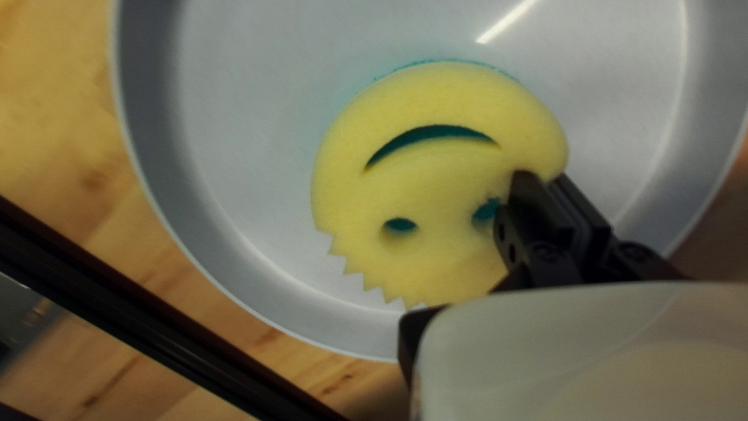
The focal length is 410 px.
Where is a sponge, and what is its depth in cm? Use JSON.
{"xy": [436, 176], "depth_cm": 14.8}
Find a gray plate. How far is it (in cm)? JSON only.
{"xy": [234, 117], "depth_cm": 18.1}
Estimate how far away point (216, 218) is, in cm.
20.1
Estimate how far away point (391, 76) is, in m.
0.135
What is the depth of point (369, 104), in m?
0.136
